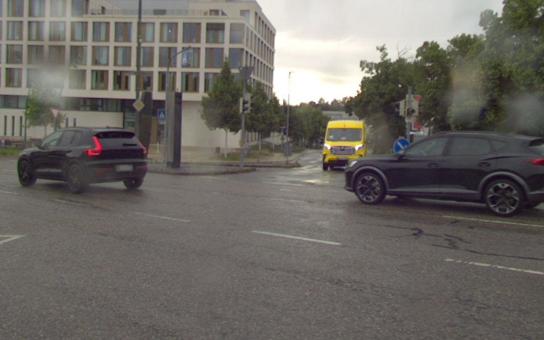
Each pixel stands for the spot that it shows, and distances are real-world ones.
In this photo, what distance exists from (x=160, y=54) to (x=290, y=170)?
51.2 metres

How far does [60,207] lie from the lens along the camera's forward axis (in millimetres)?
11177

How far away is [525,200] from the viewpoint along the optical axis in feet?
31.5

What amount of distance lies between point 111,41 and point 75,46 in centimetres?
531

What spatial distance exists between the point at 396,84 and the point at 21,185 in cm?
6274

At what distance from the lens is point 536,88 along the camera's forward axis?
102ft

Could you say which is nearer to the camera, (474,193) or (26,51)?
(474,193)

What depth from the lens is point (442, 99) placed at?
46.9m

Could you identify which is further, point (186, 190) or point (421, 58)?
point (421, 58)

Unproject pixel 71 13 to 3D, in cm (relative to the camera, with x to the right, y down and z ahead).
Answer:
(-2811, -2133, 7360)

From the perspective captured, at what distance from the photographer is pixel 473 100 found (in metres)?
35.1

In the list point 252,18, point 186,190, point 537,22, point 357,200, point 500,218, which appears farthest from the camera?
point 252,18

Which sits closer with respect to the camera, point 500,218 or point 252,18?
point 500,218

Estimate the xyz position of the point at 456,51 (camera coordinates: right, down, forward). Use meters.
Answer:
(16.87, -10.56, 48.92)

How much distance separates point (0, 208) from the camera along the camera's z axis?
11012 mm

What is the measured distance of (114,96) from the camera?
241 ft

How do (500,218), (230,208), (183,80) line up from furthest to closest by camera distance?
1. (183,80)
2. (230,208)
3. (500,218)

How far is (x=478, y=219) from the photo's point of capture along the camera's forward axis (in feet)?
31.5

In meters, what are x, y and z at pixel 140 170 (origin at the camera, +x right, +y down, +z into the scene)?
(-3.01, 0.01, 12.26)

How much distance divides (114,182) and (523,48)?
91.2 ft

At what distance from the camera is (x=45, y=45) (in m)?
74.2

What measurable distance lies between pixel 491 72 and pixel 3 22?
6833cm

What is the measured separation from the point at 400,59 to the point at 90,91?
1697 inches
